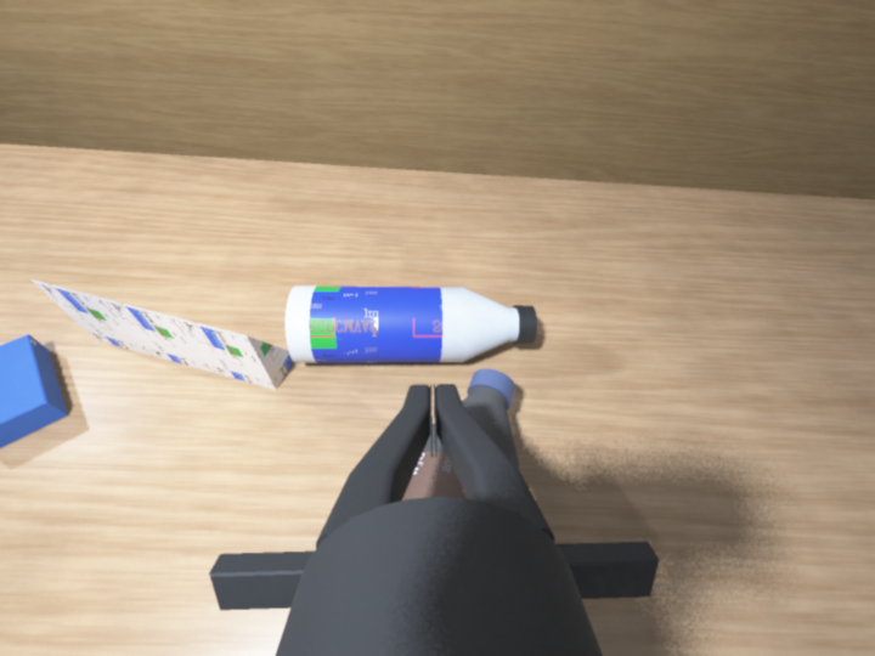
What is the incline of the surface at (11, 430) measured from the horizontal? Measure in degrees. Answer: 90
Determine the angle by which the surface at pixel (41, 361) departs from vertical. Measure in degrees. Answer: 1
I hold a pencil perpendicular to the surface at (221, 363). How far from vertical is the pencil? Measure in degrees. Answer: 90
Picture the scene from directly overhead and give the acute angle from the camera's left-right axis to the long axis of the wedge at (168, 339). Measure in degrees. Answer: 15
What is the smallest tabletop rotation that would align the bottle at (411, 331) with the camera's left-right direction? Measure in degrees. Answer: 3
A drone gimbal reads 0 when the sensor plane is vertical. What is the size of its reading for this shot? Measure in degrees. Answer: 52
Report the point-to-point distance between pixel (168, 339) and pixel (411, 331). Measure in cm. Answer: 16
